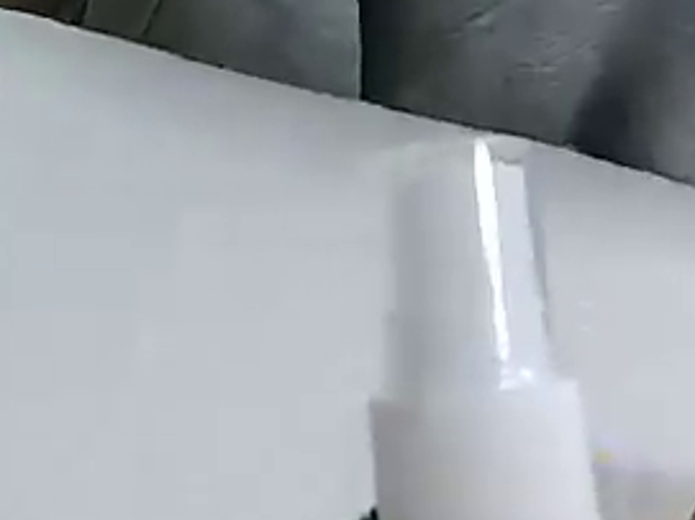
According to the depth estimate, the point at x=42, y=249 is thirty-six centimetres from the camera.
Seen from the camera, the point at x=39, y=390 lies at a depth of thirty-one centimetres.
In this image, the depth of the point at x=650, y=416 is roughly thirty-four centimetres.
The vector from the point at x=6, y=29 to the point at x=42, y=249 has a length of fourteen centimetres.
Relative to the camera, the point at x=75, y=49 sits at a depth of forty-six centimetres.
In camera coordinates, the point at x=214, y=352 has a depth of thirty-four centimetres.
